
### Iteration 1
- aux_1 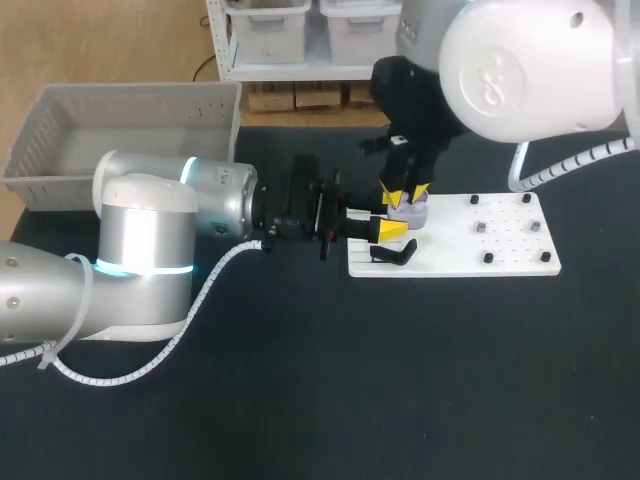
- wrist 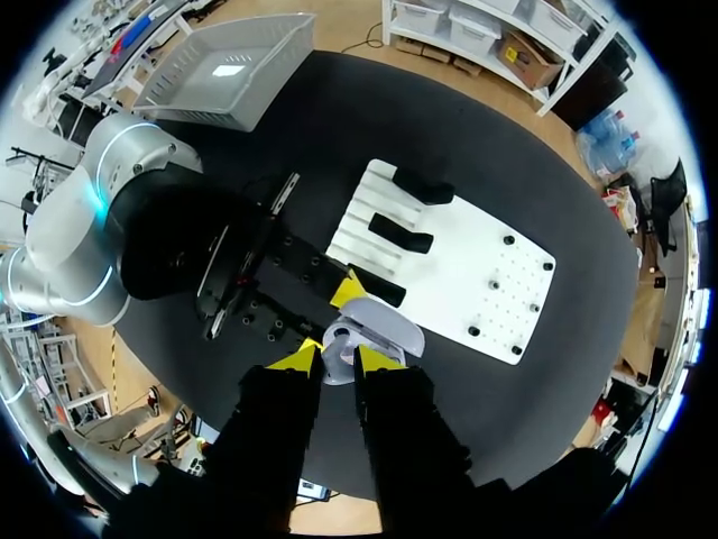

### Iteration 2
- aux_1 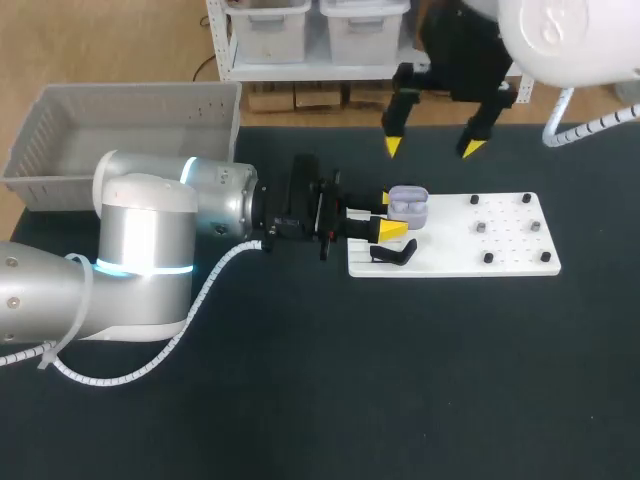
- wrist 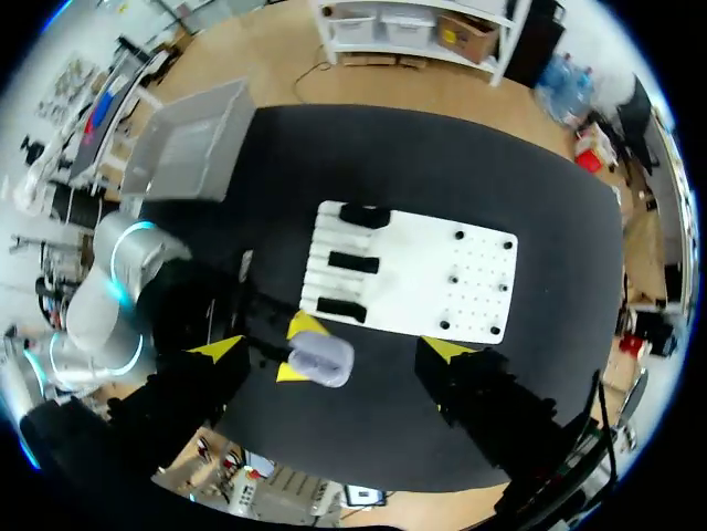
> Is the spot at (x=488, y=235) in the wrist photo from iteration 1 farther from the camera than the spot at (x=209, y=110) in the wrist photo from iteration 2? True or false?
false
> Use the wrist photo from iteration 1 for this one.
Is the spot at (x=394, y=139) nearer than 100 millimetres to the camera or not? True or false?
false
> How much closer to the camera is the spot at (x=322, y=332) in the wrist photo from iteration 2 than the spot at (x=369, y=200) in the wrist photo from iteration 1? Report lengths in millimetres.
84
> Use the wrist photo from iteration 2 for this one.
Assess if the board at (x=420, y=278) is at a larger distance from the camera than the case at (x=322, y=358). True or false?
true
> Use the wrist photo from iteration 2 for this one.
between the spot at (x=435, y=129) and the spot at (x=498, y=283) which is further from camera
spot at (x=435, y=129)
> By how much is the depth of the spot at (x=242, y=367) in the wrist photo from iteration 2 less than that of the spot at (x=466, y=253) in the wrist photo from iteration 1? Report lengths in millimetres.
155
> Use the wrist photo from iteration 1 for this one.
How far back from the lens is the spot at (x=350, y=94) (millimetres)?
287
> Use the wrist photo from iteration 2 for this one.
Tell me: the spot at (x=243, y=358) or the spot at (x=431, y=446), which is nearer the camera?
spot at (x=243, y=358)
